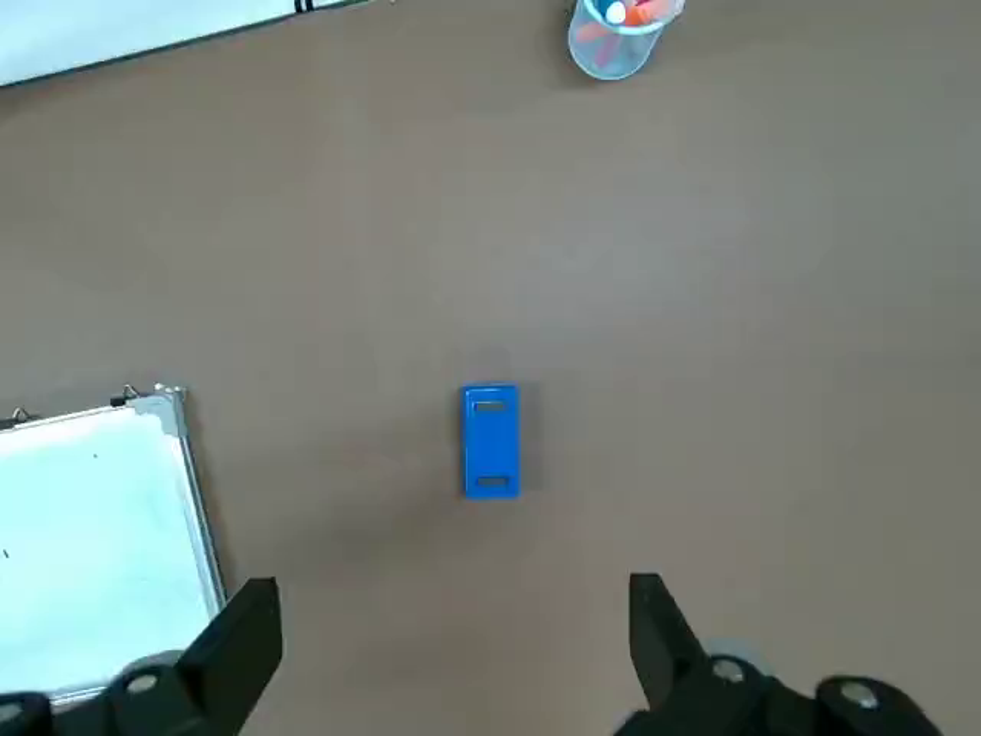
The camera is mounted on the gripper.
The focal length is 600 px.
A gripper closing on the blue eraser needs an opening of about 5.4 cm.
The true length of the blue eraser, not its pixel size, is 11.1 cm.
